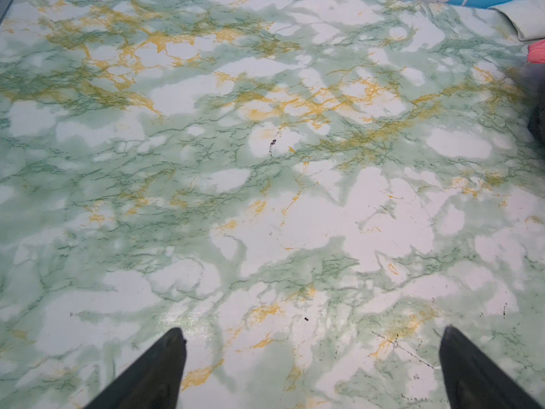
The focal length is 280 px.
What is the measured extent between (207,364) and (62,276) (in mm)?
144

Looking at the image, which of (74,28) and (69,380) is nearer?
(69,380)

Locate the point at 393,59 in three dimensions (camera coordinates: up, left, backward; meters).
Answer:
(0.186, -0.167, -0.356)

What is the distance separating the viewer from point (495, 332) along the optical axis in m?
0.252

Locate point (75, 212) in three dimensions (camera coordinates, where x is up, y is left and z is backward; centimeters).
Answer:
(-0.5, 18.1, -28.9)

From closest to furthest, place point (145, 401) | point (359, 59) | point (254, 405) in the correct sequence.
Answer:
point (145, 401) → point (254, 405) → point (359, 59)

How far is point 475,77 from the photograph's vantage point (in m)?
0.350

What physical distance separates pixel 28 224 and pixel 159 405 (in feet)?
0.888

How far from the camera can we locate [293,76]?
343mm

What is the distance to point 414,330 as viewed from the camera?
0.832 feet

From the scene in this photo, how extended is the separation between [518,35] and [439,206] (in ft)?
1.071

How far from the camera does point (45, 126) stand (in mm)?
317

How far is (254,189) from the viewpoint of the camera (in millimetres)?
296

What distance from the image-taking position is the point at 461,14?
1.276 feet

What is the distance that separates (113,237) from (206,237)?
0.084 metres

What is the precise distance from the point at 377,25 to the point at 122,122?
353 mm

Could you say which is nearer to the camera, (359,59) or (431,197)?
(431,197)

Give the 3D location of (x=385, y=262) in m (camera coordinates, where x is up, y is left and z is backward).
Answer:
(-0.054, -0.115, -0.273)

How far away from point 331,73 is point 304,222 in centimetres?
18.9

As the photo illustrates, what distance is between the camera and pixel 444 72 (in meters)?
0.351

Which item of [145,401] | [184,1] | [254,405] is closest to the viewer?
[145,401]

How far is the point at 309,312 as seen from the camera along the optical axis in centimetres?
26.0
